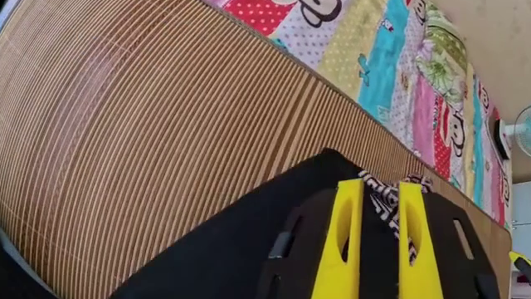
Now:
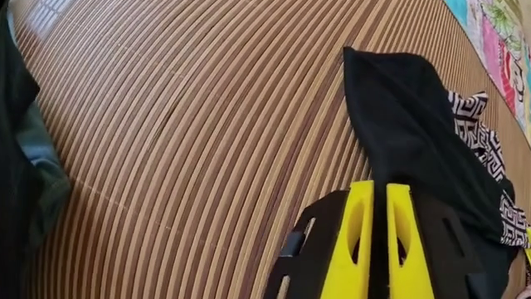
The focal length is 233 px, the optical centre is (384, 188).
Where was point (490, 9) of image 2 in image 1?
[428, 66]
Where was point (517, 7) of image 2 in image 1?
[461, 52]
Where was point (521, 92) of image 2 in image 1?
[460, 145]
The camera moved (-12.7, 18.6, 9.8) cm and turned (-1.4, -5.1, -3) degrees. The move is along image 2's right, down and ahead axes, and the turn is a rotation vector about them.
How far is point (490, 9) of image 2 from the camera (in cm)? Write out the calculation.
Match in image 1: (428, 66)
Lens distortion: too large to triangulate
Depth ≈ 63.2 cm
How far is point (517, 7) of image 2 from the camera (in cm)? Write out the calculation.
Match in image 1: (461, 52)
Lens distortion: too large to triangulate
Depth ≈ 71.7 cm
